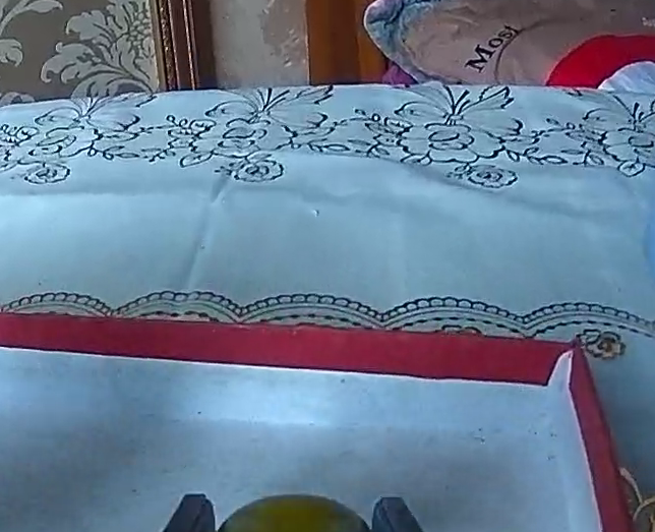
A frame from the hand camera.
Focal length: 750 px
the spot at pixel (596, 333) vs the spot at pixel (286, 170) nearer ... The spot at pixel (596, 333).
measured depth of the spot at pixel (84, 115) ... 48.3 cm.
distance from the spot at pixel (541, 255) to the spot at pixel (84, 115) ... 31.7 cm.
viewer distance to the spot at pixel (392, 411) ... 22.3 cm.
the spot at pixel (541, 255) camera distance ... 31.9 cm.
camera depth of the spot at pixel (170, 59) ... 98.0 cm.
the spot at pixel (118, 119) camera depth ... 47.5 cm.
